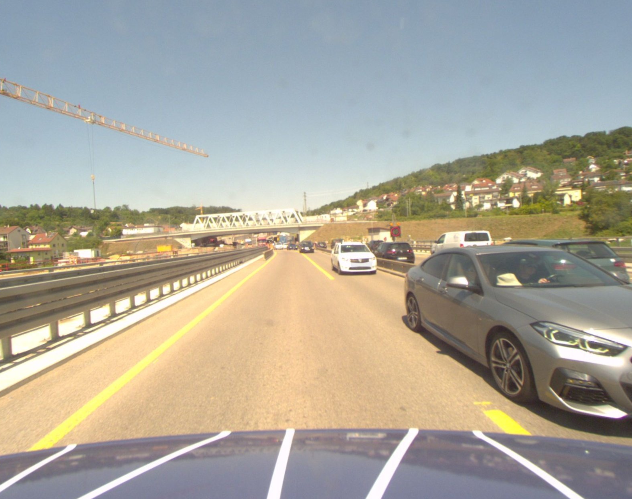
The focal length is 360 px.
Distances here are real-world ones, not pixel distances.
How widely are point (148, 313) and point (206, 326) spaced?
7.15 ft

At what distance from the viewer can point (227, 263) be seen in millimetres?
20665

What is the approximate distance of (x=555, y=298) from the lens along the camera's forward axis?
451 cm

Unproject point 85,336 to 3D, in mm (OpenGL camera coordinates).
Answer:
(-4269, -1627, -6460)

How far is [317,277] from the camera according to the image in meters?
16.8

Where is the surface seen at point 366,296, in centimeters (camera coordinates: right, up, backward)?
(145, -139, -1088)

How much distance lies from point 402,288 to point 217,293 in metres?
7.54

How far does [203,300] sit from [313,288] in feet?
12.9

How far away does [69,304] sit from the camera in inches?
224

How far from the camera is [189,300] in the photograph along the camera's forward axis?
1086cm

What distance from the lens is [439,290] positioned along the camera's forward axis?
5181 millimetres

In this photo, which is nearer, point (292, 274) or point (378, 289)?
point (378, 289)

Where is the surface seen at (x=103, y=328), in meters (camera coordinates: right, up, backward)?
(-4.33, -1.61, -7.13)

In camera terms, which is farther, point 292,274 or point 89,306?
point 292,274

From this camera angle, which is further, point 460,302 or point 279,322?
point 279,322

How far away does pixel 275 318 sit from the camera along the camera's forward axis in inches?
319

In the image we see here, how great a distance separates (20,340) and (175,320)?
356 centimetres

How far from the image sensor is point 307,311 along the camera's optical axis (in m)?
8.75

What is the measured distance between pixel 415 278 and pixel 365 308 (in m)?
3.15

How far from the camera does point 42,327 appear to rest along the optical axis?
16.7 ft

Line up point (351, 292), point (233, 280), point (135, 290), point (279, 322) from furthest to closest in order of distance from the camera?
point (233, 280) → point (351, 292) → point (135, 290) → point (279, 322)

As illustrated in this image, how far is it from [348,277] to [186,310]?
8.94 meters

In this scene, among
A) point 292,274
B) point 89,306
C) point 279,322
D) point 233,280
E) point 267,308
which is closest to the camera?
point 89,306
